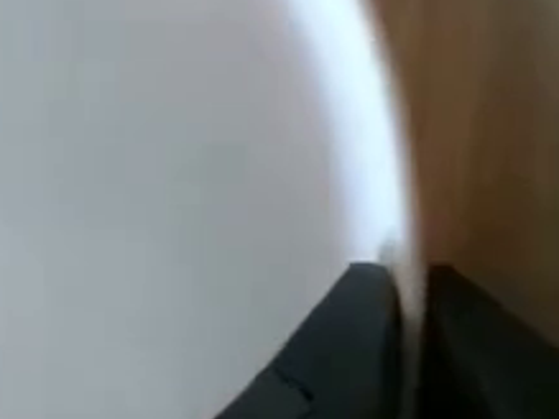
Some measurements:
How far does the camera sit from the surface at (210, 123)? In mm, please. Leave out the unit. 118
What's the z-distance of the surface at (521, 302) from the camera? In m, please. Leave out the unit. 0.109
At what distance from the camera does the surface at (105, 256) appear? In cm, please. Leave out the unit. 12.6
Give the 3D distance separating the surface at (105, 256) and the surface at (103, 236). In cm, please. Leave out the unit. 0.3
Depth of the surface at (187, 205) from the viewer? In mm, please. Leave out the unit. 120
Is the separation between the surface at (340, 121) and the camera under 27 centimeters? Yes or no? Yes.
